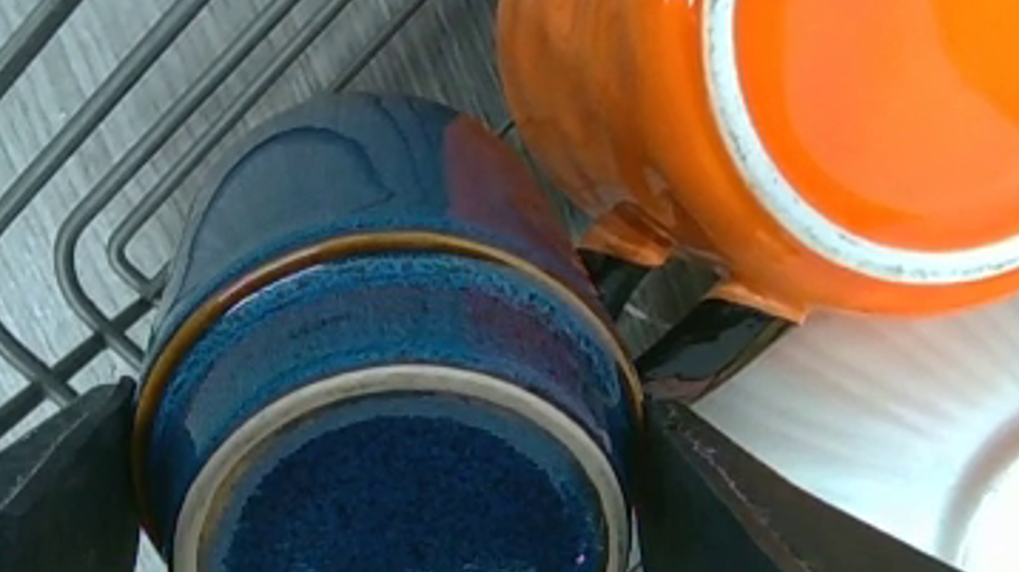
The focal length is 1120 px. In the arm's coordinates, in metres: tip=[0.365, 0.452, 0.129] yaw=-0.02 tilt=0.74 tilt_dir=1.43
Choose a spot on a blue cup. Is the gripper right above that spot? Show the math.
Blue cup: at (391, 394)
Where the gripper would land: (396, 414)
Error right in the picture ≈ -0.003 m
Error up in the picture ≈ 0.010 m
Picture right, in the arm's axes = (cos(yaw), sin(yaw)) = (cos(-0.02), sin(-0.02)) = (1.000, -0.020)
Picture up, in the arm's axes = (-sin(yaw), cos(yaw)) = (0.020, 1.000)
Move = error right × picture right + error up × picture up = -0.003 × (1.000, -0.020) + 0.010 × (0.020, 1.000) = (-0.003, 0.010) m
New position = tip + move = (0.365, 0.452) + (-0.003, 0.010) = (0.362, 0.462) m
Distance to move = √((-0.003)² + 0.010²) = 0.010 m
Lined up (within 0.02 m)? 0.010 < 0.02, so yes
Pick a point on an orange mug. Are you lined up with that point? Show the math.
Orange mug: at (858, 24)
Where the gripper would land: (396, 414)
Error right in the picture ≈ 0.058 m
Error up in the picture ≈ 0.051 m
Picture right, in the arm's axes = (cos(yaw), sin(yaw)) = (cos(-0.02), sin(-0.02)) = (1.000, -0.020)
Picture up, in the arm's axes = (-sin(yaw), cos(yaw)) = (0.020, 1.000)
Move = error right × picture right + error up × picture up = 0.058 × (1.000, -0.020) + 0.051 × (0.020, 1.000) = (0.059, 0.050) m
New position = tip + move = (0.365, 0.452) + (0.059, 0.050) = (0.424, 0.502) m
Distance to move = √(0.059² + 0.050²) = 0.077 m
Lined up (within 0.02 m)? 0.077 ≥ 0.02, so no
